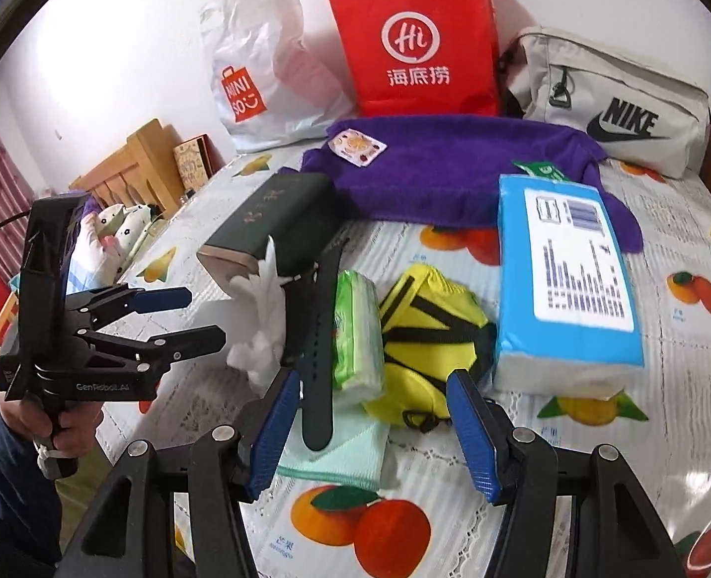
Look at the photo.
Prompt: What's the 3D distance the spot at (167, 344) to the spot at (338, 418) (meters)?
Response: 0.116 m

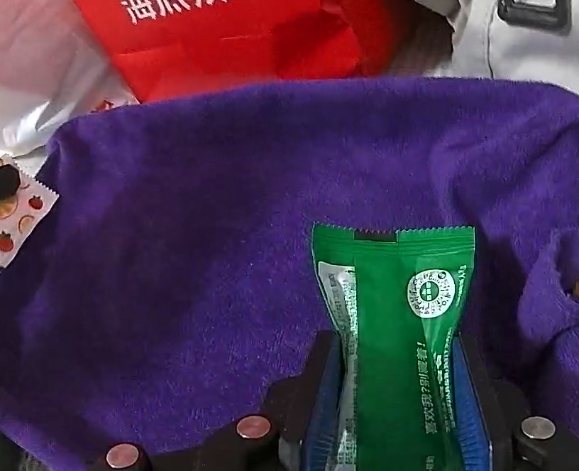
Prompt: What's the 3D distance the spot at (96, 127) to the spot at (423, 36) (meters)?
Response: 0.240 m

